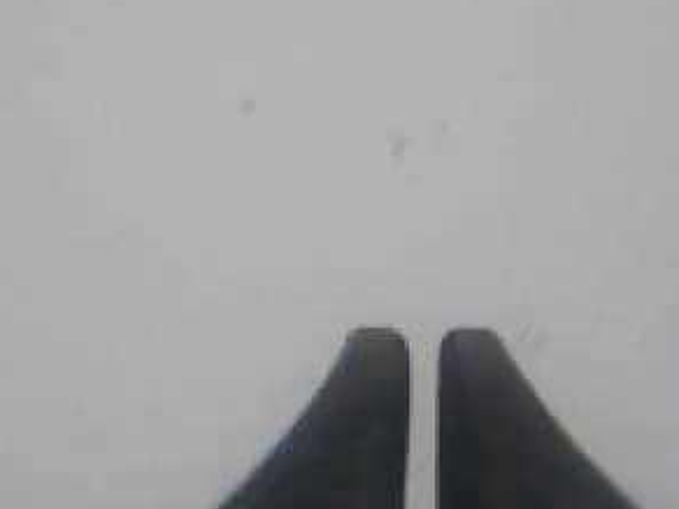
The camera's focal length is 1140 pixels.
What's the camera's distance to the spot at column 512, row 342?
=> about 69.0 cm
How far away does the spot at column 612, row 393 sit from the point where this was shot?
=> about 67.9 cm
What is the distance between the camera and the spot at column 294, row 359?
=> about 70.1 cm
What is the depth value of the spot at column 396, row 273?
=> about 69.7 cm
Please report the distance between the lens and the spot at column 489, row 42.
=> about 69.4 cm
